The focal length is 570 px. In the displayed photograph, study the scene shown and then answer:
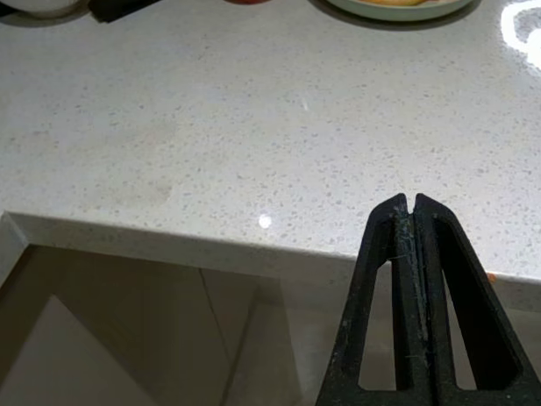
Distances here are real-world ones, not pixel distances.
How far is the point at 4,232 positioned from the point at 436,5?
1.390ft

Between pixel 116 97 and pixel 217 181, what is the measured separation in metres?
0.141

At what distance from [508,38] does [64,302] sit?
0.494 metres

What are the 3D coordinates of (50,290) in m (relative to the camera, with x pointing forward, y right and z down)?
(0.529, -0.189, 0.077)

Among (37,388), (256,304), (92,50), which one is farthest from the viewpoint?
(256,304)

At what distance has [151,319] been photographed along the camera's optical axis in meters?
0.751

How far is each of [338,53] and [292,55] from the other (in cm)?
4.3

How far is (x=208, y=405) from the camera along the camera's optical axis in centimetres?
103.5

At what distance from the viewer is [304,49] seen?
0.557 metres

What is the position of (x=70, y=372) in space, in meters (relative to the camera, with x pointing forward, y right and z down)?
(0.577, -0.190, 0.164)

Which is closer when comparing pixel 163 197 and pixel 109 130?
pixel 163 197

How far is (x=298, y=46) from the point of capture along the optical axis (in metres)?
0.562

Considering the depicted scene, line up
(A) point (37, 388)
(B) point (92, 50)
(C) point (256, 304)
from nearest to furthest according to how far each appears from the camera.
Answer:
(A) point (37, 388)
(B) point (92, 50)
(C) point (256, 304)

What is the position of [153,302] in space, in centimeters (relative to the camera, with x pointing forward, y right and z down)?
(75.1, -14.5, 12.8)

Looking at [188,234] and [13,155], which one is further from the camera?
[13,155]

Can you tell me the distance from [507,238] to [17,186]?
35.9 centimetres

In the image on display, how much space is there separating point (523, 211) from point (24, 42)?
482 mm

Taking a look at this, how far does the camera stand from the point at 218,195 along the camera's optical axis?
433mm

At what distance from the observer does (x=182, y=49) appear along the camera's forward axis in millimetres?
570

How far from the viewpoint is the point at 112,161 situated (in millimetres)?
467

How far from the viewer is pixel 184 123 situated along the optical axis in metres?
0.493

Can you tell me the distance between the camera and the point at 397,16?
1.838ft

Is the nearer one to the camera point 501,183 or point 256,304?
point 501,183
